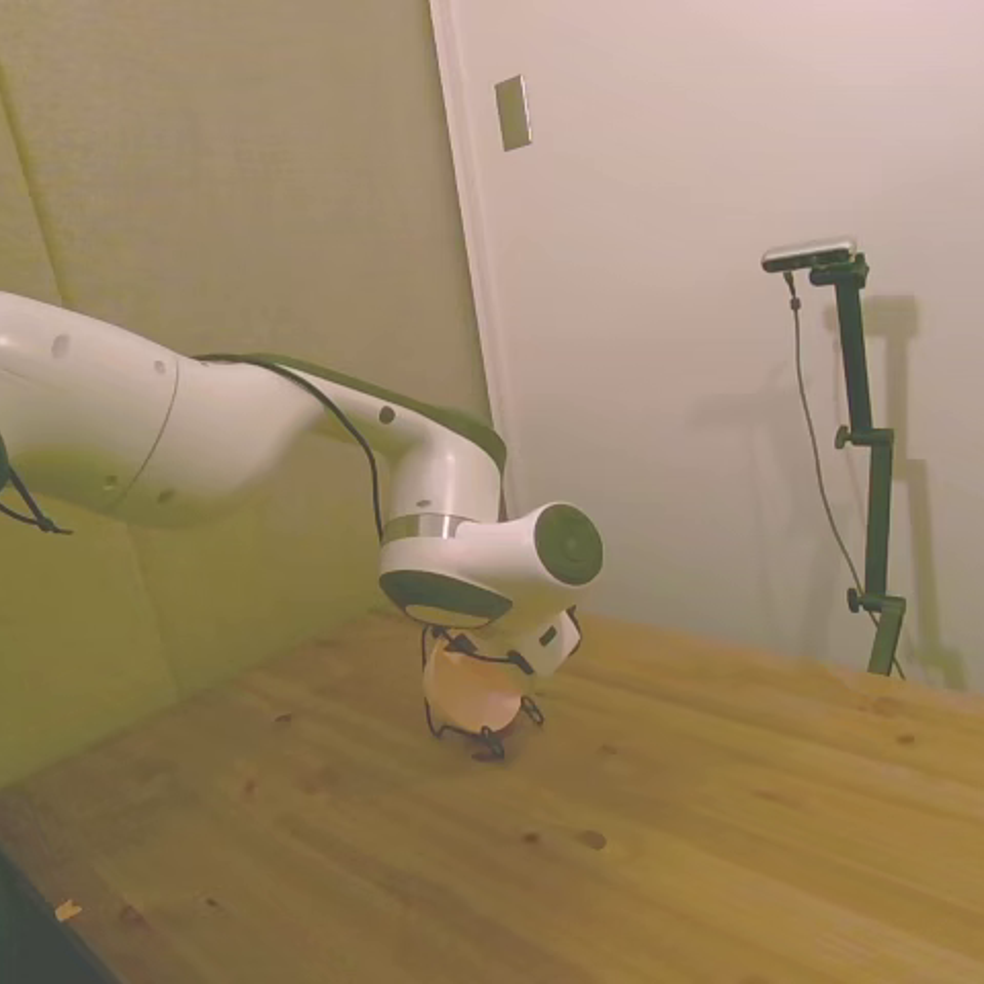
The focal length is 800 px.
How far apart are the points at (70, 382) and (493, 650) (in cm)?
49.5
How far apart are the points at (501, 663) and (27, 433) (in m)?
0.509
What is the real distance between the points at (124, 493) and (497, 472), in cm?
30.0
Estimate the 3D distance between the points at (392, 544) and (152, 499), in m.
0.205
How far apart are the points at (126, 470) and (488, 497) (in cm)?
28.9
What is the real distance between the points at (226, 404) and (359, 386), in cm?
13.4
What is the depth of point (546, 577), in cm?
62.6
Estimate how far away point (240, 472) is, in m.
0.496
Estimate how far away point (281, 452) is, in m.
0.530
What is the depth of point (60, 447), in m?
0.428
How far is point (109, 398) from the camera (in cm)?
43.5
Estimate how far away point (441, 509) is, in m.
0.642
